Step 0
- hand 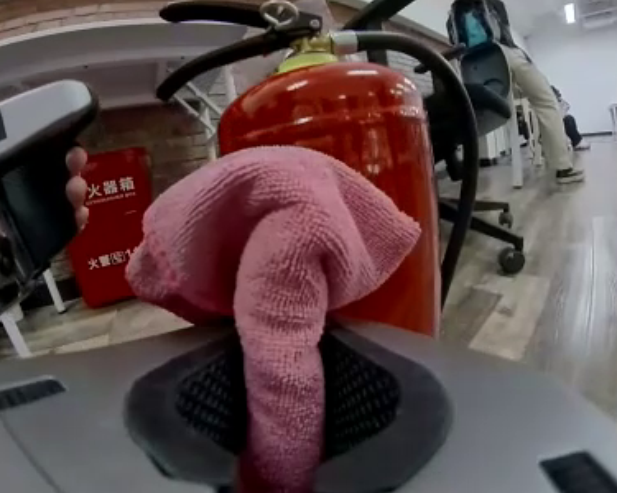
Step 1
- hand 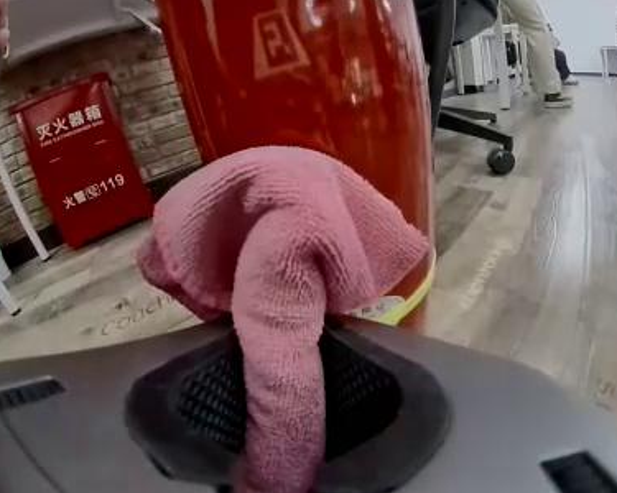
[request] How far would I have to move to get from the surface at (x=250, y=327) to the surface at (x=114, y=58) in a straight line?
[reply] 1.126 m
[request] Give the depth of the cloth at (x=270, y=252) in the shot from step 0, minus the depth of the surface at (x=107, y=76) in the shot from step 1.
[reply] -0.441 m
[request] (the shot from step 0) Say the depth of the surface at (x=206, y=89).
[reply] 0.760 m
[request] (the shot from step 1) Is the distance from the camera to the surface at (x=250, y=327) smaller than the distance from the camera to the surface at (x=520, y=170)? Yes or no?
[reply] Yes
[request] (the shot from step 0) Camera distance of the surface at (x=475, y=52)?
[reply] 1.057 m
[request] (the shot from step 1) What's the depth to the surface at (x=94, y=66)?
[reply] 0.570 m
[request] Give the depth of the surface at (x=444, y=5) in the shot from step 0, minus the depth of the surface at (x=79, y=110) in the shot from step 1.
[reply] 1.054 m
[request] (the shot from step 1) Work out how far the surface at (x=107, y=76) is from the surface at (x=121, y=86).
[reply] 0.182 m
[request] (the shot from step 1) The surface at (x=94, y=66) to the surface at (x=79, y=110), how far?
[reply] 0.266 m
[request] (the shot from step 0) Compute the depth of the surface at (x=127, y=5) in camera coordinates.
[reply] 0.594 m
